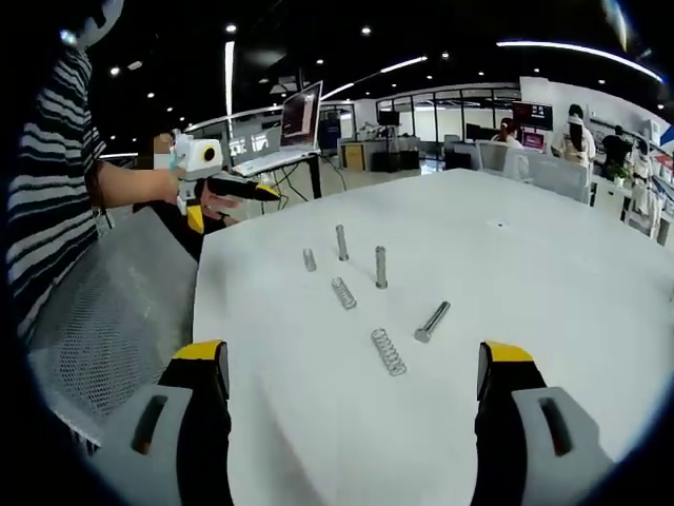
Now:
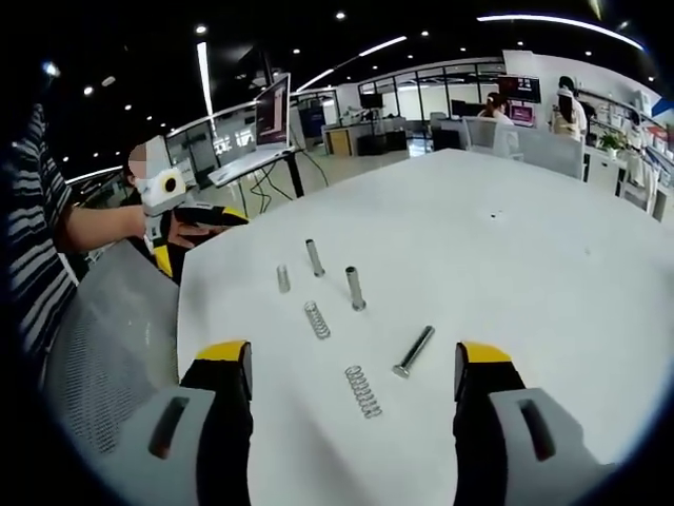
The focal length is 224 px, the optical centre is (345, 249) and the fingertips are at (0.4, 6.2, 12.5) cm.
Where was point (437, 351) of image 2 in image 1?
[453, 325]
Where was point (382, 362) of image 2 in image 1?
[404, 328]
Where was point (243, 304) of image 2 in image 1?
[269, 279]
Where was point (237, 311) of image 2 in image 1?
[264, 284]
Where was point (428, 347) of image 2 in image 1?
[445, 318]
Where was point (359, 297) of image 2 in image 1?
[383, 277]
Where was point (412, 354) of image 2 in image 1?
[432, 322]
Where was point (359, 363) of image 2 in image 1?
[384, 327]
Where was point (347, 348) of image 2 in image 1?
[371, 317]
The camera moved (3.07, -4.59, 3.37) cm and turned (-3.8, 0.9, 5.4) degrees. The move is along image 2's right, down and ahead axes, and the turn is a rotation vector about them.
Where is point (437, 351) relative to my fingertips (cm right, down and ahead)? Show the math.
Same point in image 1: (453, 325)
Lens distortion: too large to triangulate
Depth by eye ≈ 18.9 cm
Right of the camera ≈ 9.0 cm
Down from the camera ≈ 9.9 cm
From the fingertips = (right, down, depth) - fingertips = (9.0, 9.9, 18.9) - (0.4, 6.2, 12.5) = (8.6, 3.7, 6.4) cm
Would closing now pinch that exact spot? no
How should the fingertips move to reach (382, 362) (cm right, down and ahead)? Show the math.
Same point in image 1: (404, 328)
Lens distortion: too large to triangulate
Depth by eye ≈ 19.5 cm
Right of the camera ≈ 3.6 cm
Down from the camera ≈ 10.9 cm
From the fingertips = (right, down, depth) - fingertips = (3.6, 10.9, 19.5) - (0.4, 6.2, 12.5) = (3.2, 4.7, 7.0) cm
Would closing now pinch that exact spot? no
